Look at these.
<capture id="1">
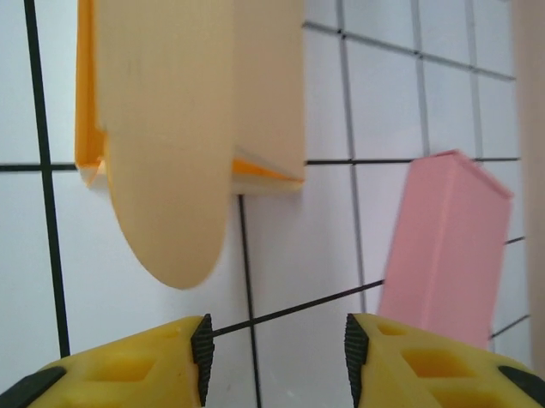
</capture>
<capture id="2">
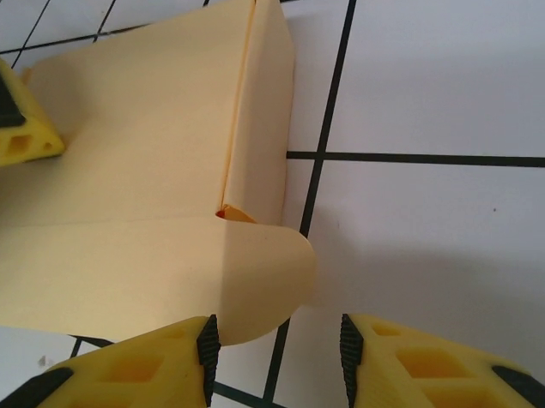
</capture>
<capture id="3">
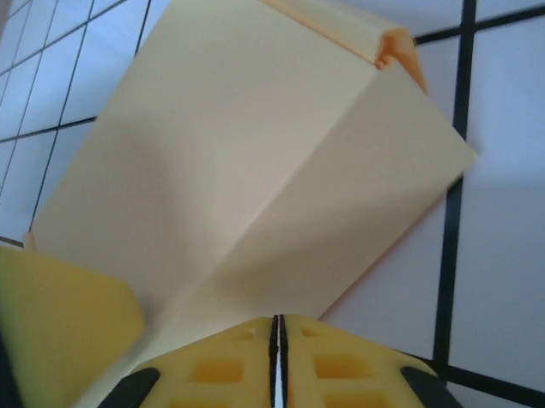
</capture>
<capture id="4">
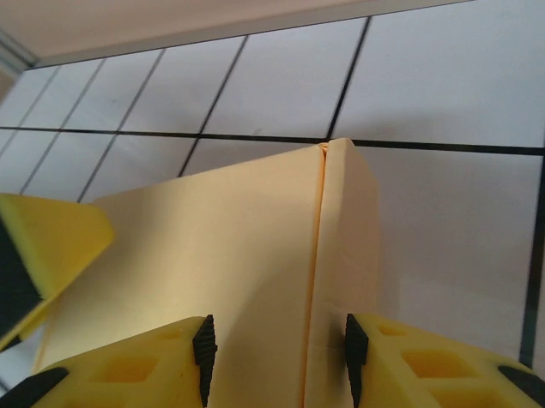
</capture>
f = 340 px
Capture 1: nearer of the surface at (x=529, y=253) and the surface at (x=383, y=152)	surface at (x=383, y=152)
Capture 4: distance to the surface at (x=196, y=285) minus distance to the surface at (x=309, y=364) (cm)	3
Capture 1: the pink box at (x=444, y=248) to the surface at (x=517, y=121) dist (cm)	29
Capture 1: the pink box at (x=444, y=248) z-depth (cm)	26
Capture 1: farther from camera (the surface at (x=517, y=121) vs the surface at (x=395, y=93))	surface at (x=517, y=121)
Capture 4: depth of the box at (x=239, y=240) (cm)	11
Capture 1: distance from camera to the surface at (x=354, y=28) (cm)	27
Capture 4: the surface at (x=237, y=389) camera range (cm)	9
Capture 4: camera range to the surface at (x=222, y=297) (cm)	11
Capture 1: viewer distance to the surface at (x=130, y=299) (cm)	17
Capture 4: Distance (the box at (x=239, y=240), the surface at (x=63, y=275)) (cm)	6
